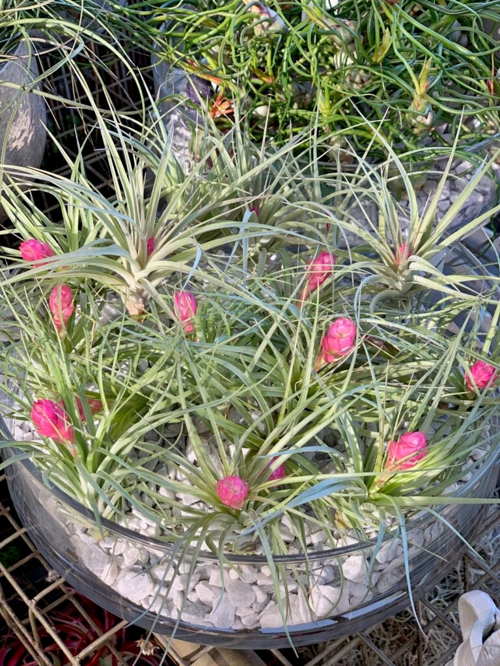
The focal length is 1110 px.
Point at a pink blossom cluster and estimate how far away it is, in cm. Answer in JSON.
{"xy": [185, 309], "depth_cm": 91.3}
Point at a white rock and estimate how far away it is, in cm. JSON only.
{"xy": [91, 555], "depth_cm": 93.6}
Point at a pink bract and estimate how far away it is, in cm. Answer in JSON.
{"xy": [52, 421], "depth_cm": 86.9}
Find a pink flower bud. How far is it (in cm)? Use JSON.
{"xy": [318, 272], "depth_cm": 96.6}
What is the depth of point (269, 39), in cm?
119.5
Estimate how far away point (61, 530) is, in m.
0.954
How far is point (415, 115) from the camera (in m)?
1.194
